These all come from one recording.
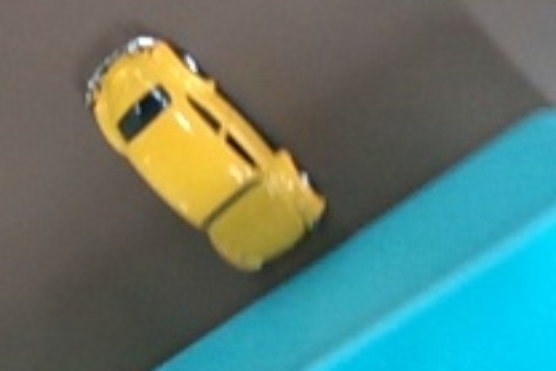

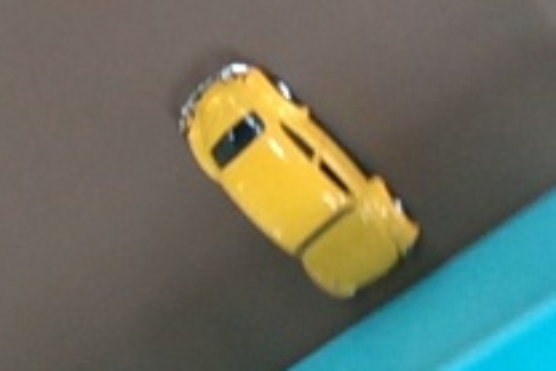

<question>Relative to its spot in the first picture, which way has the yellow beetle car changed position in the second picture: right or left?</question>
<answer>right</answer>
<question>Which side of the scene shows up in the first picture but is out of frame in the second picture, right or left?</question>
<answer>right</answer>
